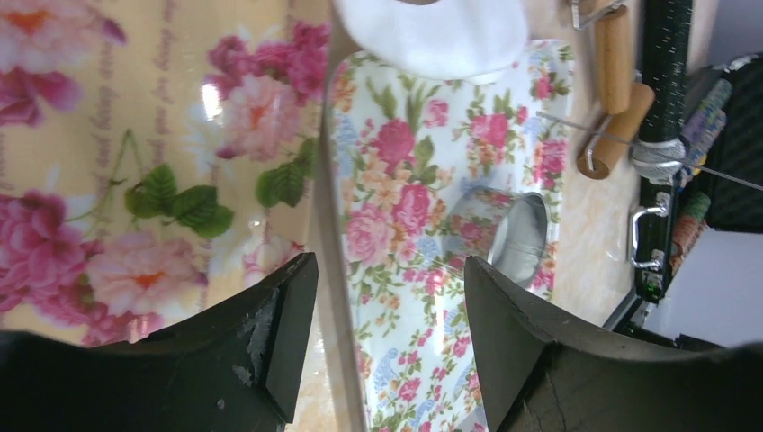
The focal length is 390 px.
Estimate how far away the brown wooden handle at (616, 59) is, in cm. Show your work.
Actual size ≈ 2.9 cm
Opposite edges: (597, 61), (634, 59)
Apparent size = √((634 - 597)² + (61 - 59)²) = 37 px
Depth = focal length × actual size / apparent size = 390 × 2.9 / 37 = 30.6 cm
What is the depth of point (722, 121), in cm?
55.7
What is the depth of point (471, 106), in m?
0.235
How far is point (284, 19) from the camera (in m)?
0.147
